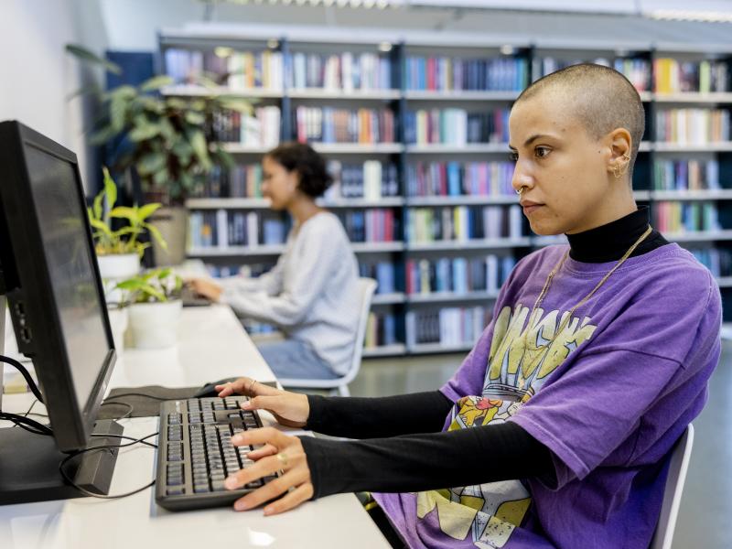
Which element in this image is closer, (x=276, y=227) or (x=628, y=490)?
(x=628, y=490)

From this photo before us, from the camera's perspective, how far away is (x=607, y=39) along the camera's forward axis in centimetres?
667

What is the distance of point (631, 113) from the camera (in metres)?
1.05

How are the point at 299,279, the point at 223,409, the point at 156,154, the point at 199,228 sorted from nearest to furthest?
the point at 223,409, the point at 299,279, the point at 156,154, the point at 199,228

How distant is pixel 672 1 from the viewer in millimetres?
5461

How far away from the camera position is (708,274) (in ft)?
3.08

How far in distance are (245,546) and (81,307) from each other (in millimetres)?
400

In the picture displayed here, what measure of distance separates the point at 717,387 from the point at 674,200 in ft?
5.83

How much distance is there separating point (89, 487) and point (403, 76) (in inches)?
164

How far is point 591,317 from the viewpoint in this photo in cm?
99

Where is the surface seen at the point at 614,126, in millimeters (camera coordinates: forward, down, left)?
(1038, -225, -378)

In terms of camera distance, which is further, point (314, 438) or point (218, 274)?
point (218, 274)

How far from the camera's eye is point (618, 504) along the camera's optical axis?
0.93m

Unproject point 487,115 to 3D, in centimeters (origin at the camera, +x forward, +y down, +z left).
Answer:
(484, -112, -86)

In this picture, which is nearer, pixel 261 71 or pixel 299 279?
pixel 299 279

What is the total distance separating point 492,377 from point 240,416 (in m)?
0.42

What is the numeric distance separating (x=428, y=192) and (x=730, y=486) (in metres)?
2.79

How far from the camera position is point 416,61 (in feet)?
15.3

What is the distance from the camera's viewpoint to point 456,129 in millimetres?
4809

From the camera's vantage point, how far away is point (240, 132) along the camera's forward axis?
4.43 m

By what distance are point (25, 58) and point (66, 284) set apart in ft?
6.34

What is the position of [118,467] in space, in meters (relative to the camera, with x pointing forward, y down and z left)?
(0.91, 0.26, 0.33)

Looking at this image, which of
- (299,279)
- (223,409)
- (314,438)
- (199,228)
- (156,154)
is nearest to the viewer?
(314,438)
